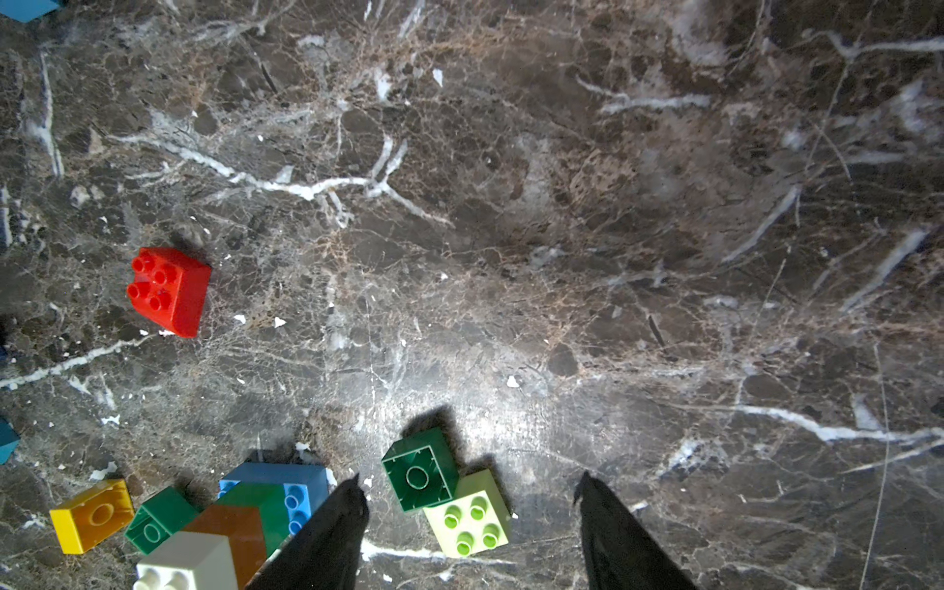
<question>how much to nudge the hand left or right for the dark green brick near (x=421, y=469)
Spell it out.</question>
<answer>Three centimetres to the left</answer>
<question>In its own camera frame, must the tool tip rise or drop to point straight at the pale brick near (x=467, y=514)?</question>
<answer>Down</answer>
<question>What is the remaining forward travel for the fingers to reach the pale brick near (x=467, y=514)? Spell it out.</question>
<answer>Five centimetres</answer>
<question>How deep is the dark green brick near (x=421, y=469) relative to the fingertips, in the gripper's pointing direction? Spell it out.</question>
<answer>Six centimetres</answer>
